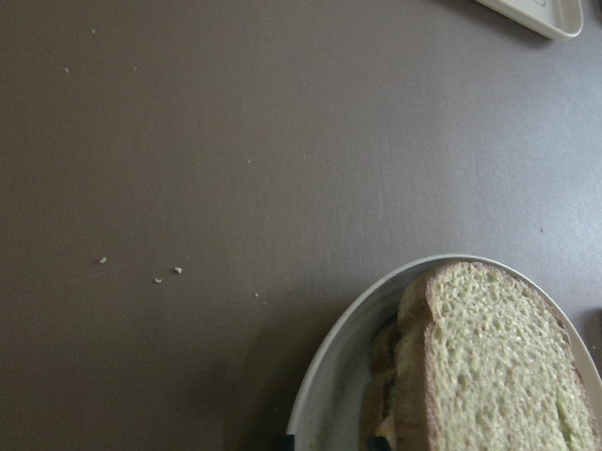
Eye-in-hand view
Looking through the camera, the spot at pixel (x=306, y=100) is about 22.8 centimetres away.
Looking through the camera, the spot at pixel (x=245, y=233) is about 19.6 centimetres away.
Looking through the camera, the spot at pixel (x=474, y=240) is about 26.1 centimetres away.
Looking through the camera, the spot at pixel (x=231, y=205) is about 19.6 centimetres away.
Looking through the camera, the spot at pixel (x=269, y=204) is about 20.5 centimetres away.
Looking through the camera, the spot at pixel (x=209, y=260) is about 18.6 centimetres away.
